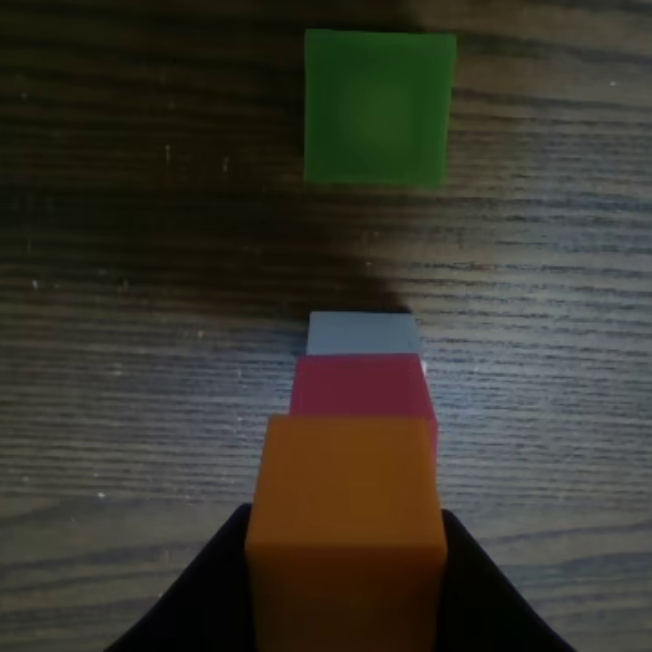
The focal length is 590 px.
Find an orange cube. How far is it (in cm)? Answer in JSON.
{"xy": [348, 517], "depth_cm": 7.8}
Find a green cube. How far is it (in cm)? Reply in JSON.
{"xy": [379, 105], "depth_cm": 10.5}
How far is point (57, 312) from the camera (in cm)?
14.9
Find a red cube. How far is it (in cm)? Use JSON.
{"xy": [364, 388], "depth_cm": 11.5}
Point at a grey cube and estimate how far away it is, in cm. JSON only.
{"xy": [363, 334], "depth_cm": 14.1}
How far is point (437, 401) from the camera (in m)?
0.160
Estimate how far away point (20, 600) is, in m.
0.188
